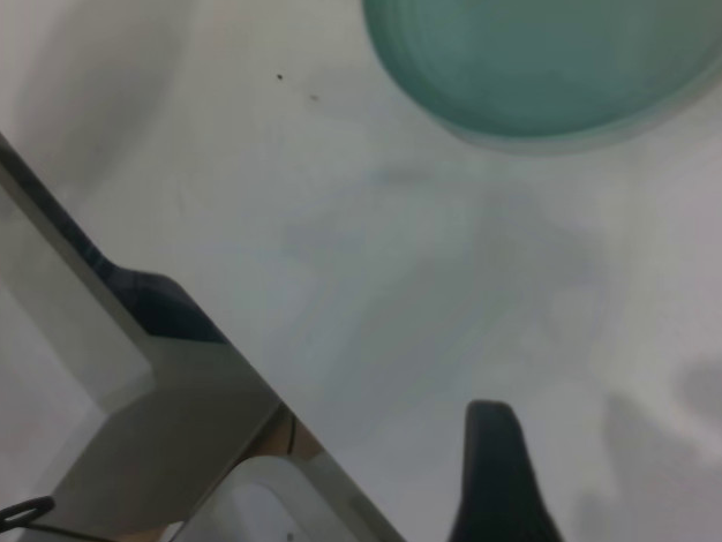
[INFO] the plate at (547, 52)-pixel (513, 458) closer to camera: pixel (513, 458)
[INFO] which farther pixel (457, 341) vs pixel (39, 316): pixel (39, 316)
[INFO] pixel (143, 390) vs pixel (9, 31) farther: pixel (143, 390)
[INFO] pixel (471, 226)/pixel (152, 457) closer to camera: pixel (471, 226)
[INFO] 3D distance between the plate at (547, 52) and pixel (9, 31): 0.408 m
